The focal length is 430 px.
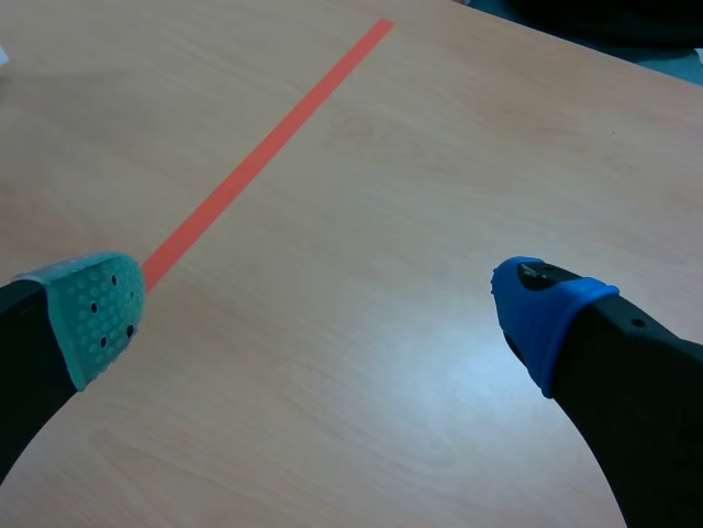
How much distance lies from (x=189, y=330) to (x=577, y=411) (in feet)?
0.90

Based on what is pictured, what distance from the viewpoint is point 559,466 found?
277mm

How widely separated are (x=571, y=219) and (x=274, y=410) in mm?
297

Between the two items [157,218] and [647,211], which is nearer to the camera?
[157,218]

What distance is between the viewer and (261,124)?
0.41 meters

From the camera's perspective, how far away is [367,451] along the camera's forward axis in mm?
274

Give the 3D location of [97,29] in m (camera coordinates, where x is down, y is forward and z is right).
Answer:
(-0.259, 0.471, -0.290)

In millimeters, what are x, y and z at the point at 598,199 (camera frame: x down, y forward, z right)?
(-58, 394, 221)

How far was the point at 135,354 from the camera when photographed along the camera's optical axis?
295 millimetres

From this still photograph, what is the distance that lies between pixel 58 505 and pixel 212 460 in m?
0.09

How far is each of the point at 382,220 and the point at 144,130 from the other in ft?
0.79

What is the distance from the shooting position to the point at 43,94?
1.362ft

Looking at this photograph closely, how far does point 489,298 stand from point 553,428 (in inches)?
3.98

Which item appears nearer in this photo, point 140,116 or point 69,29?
point 140,116

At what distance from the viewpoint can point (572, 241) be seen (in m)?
0.37

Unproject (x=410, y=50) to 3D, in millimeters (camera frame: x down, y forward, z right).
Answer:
(-242, 487, 59)

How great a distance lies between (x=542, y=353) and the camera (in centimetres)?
9.4

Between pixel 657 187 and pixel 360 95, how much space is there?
303 millimetres

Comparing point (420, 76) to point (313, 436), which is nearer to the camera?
point (313, 436)

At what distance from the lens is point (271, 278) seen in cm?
33.1

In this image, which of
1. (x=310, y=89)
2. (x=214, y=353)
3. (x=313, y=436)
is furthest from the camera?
(x=310, y=89)

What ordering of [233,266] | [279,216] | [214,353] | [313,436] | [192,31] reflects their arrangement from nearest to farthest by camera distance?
1. [313,436]
2. [214,353]
3. [233,266]
4. [279,216]
5. [192,31]

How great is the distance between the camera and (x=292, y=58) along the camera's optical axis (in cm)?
46.6
